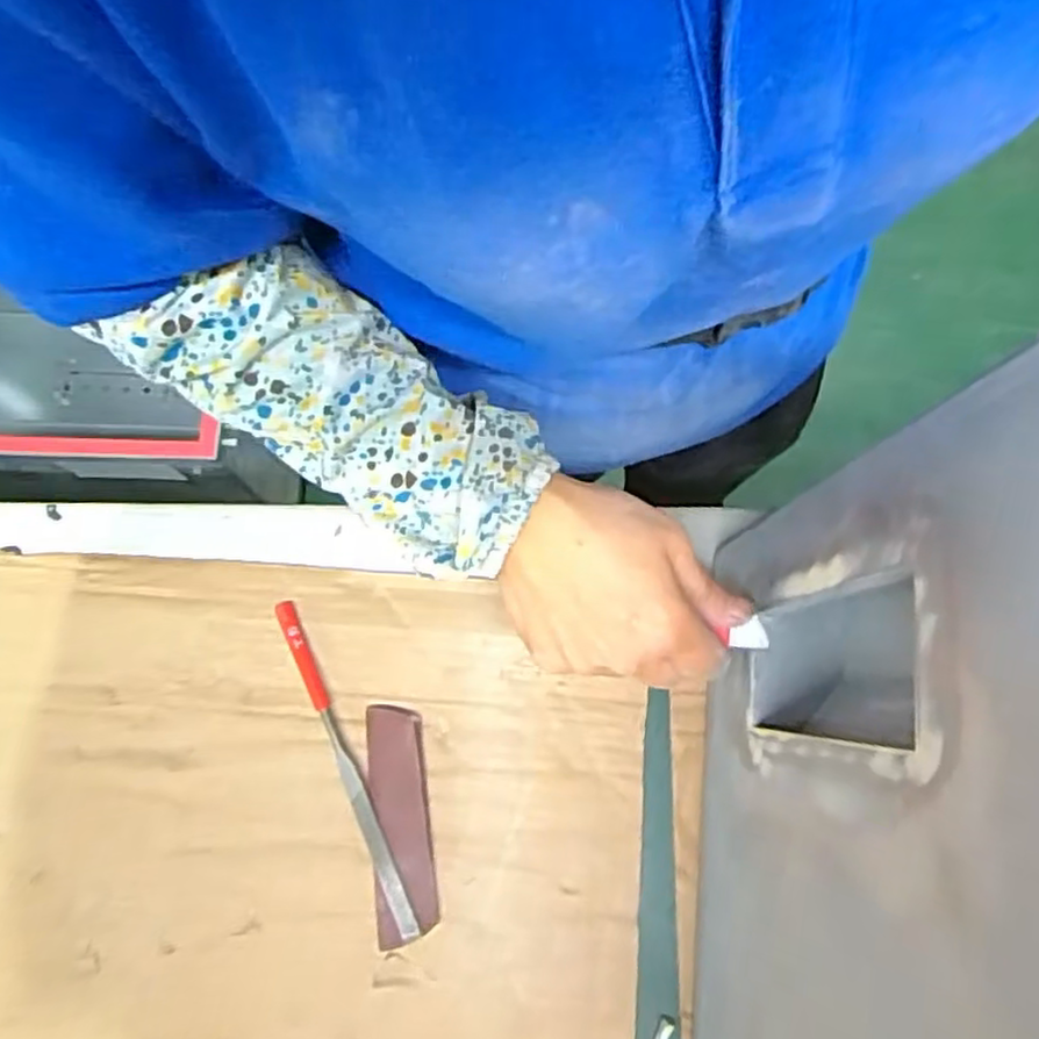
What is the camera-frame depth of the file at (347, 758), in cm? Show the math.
Edge pixels: (283, 600), (413, 941)
Actual span across the view ≈ 18.9 cm
Span in pixels = √((413 − 283)² + (941 − 600)²) = 365 px
Focal length ≈ 820 px
Distance = focal length × actual span / span in pixels = 820 × 18.9 / 365 = 42.5 cm
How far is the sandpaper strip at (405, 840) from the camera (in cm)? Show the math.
Edge pixels: (380, 703), (397, 948)
Actual span across the view ≈ 12.5 cm
Span in pixels = √((397 − 380)² + (948 − 703)²) = 246 px
Distance = focal length × actual span / span in pixels = 820 × 12.5 / 246 = 41.7 cm
